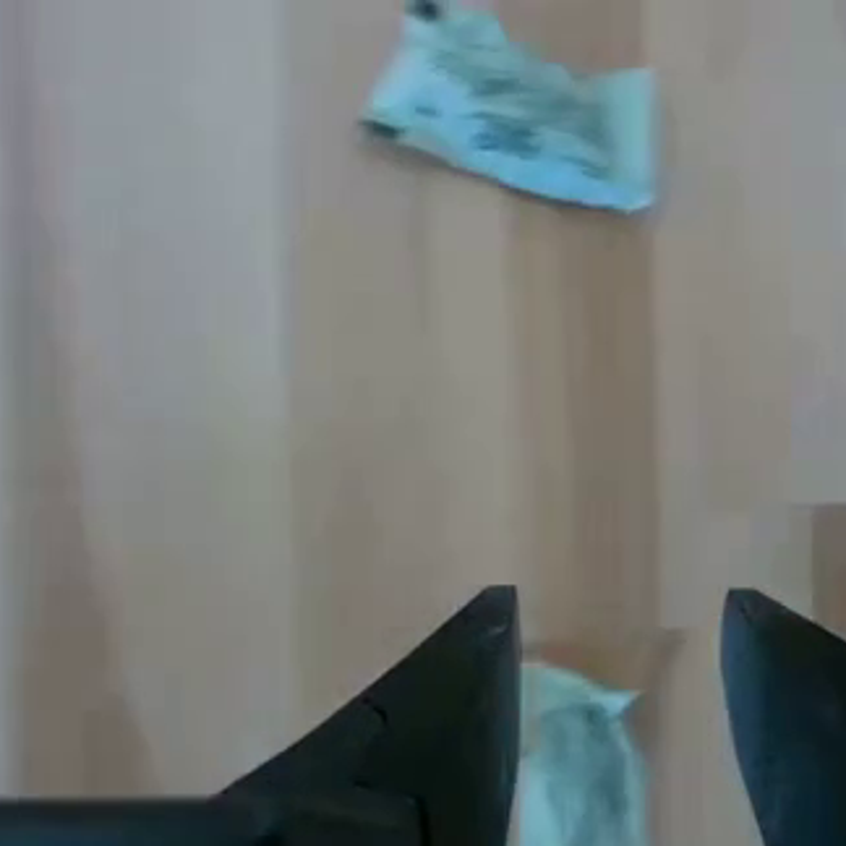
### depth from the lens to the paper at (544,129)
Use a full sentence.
The image puts the paper at (544,129) at a depth of 6.8 in.

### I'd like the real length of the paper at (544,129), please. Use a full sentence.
In the real world, the longest dimension of the paper at (544,129) is about 2.3 in.

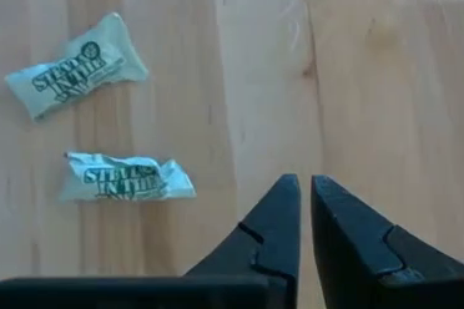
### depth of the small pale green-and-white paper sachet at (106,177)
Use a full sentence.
The image puts the small pale green-and-white paper sachet at (106,177) at a depth of 6.8 in.

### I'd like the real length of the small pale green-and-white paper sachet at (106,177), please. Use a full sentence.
In the real world, the longest dimension of the small pale green-and-white paper sachet at (106,177) is about 1.9 in.

